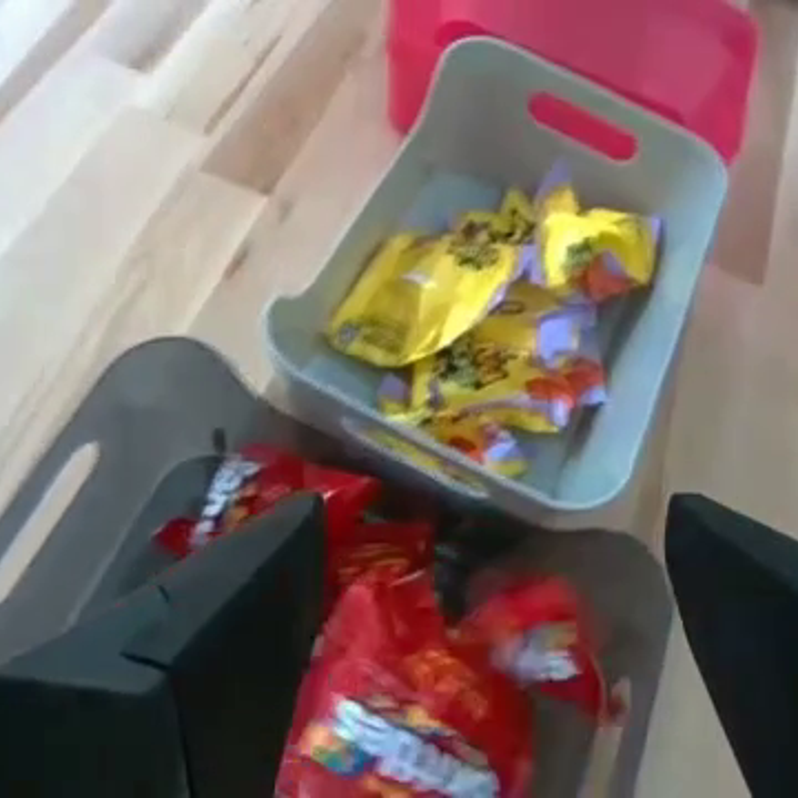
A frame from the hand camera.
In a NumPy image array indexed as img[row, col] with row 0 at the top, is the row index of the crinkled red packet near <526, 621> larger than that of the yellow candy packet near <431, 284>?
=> yes
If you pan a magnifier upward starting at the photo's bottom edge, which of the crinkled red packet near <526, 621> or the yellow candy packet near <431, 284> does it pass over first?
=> the crinkled red packet
